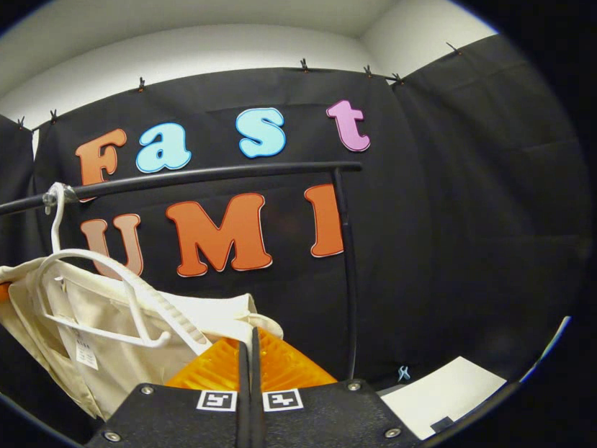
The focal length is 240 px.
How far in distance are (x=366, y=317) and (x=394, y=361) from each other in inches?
17.77

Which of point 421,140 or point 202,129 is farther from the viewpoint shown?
point 421,140

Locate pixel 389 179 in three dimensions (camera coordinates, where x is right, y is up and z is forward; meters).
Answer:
(0.429, 0.223, 0.984)

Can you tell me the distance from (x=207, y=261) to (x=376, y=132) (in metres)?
0.991

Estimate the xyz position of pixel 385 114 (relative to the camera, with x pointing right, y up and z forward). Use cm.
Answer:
(49.8, 64.2, 103.4)

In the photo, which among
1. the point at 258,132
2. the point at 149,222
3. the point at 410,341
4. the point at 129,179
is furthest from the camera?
the point at 410,341

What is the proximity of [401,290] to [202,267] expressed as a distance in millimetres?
876

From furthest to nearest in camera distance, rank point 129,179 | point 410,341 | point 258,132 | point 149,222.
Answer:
point 410,341 → point 258,132 → point 149,222 → point 129,179

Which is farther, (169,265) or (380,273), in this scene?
(380,273)

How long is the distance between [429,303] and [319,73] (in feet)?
4.818

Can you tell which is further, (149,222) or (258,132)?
(258,132)

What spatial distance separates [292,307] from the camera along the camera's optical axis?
2.700 feet

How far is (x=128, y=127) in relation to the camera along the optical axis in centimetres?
71.8

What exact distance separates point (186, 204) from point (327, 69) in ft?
3.568

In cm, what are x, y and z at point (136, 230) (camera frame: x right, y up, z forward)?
(-60.8, -3.1, 71.5)

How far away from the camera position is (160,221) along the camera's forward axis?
0.742 meters

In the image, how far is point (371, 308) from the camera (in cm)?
91.3

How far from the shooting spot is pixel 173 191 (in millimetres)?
759

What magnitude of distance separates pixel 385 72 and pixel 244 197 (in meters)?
1.353

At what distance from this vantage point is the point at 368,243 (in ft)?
3.031

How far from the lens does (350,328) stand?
366 mm

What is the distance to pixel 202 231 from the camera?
30.28 inches

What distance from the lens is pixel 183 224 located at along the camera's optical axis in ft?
2.473
